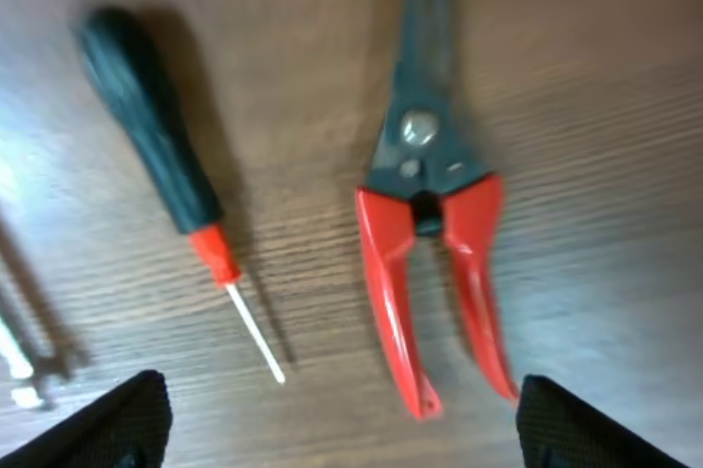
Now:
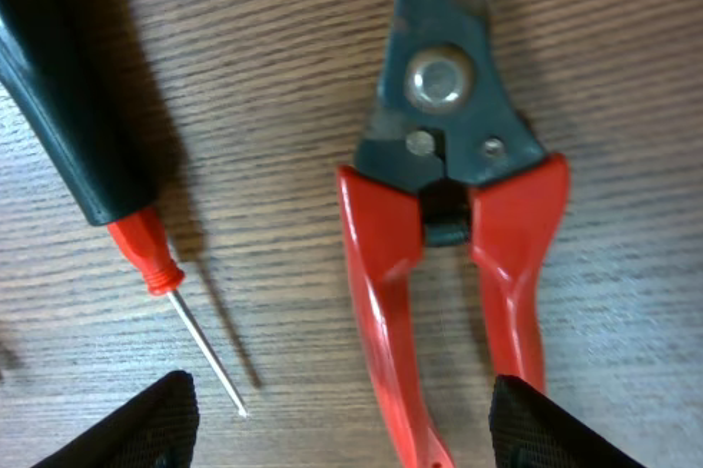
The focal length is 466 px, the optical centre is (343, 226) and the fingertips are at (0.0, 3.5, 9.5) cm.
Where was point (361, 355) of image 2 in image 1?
[372, 325]
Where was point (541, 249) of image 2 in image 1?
[490, 233]
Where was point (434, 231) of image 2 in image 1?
[421, 224]
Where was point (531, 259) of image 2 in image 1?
[484, 240]
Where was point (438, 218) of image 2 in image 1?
[423, 216]
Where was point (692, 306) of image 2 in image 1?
[589, 270]
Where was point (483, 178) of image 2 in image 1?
[449, 188]
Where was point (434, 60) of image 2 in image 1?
[416, 116]
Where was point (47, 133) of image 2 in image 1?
[155, 166]
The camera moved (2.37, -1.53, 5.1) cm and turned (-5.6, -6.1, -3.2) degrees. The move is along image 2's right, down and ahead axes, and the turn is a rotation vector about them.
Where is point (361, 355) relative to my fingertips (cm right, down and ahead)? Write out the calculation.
In image 1: (372, 325)
Lens distortion: small
Corrected for the turn = (372, 325) rotated by (5.6, 6.1, 3.2) degrees = (417, 282)
Parallax in y = 282 − 355 = -73 px
Pixels from centre = 282 − 226 = 56 px
Depth = (focal length × move down − pixels from centre × move ahead) ÷ parallax = (466 × (-1.53) − 56 × 5.1) ÷ (-73) = (-712.98 − 285.6) ÷ (-73) = -998.58 ÷ (-73) = 13.7 cm
Right of the camera = (x − centre x) × depth ÷ focal length = (361 − 343) × 13.7 ÷ 466 = 0.5 cm
Down from the camera = (y − centre y) × depth ÷ focal length = (355 − 226) × 13.7 ÷ 466 = 3.8 cm
From the fingertips = (right, down, depth) − fingertips = (0.5, 3.8, 13.7) − (0.0, 3.5, 9.5) = (0.5, 0.3, 4.2) cm
Between the fingers? no
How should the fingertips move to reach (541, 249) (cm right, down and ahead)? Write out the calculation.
In image 1: (490, 233)
Lens distortion: small
Corrected for the turn = (490, 233) rotated by (5.6, 6.1, 3.2) degrees = (548, 197)
Parallax in y = 197 − 249 = -52 px
Pixels from centre = 197 − 226 = -29 px
Depth = (focal length × move down − pixels from centre × move ahead) ÷ parallax = (466 × (-1.53) − (-29) × 5.1) ÷ (-52) = (-712.98 − (-147.9)) ÷ (-52) = -565.08 ÷ (-52) = 10.9 cm
Right of the camera = (x − centre x) × depth ÷ focal length = (541 − 343) × 10.9 ÷ 466 = 4.6 cm
Down from the camera = (y − centre y) × depth ÷ focal length = (249 − 226) × 10.9 ÷ 466 = 0.5 cm
From the fingertips = (right, down, depth) − fingertips = (4.6, 0.5, 10.9) − (0.0, 3.5, 9.5) = (4.6, -3.0, 1.4) cm
Between the fingers? no
